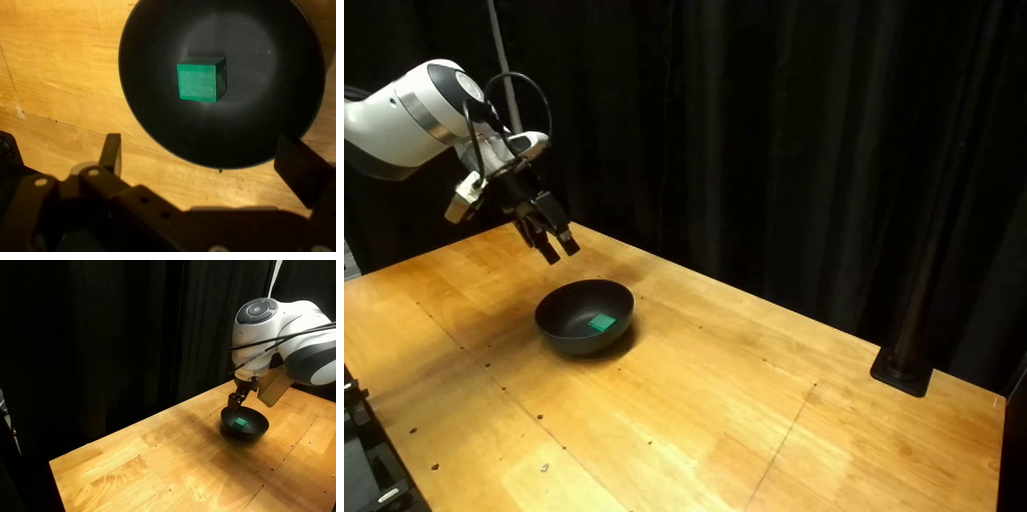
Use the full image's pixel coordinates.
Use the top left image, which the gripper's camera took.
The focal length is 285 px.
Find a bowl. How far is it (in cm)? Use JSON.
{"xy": [259, 126], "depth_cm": 27.7}
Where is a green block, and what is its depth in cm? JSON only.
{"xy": [198, 82], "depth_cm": 27.7}
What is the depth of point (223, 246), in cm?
6.9
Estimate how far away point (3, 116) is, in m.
0.589
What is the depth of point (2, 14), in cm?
44.5
